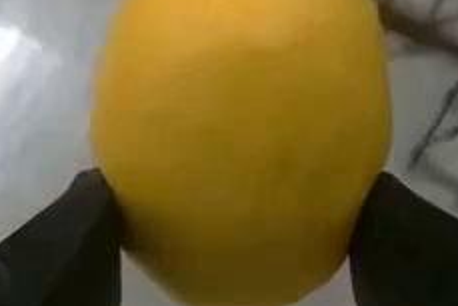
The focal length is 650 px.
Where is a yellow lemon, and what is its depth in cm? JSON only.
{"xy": [243, 107], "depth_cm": 8.9}
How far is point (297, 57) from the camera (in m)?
0.089
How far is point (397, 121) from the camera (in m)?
0.264
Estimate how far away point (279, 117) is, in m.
0.089
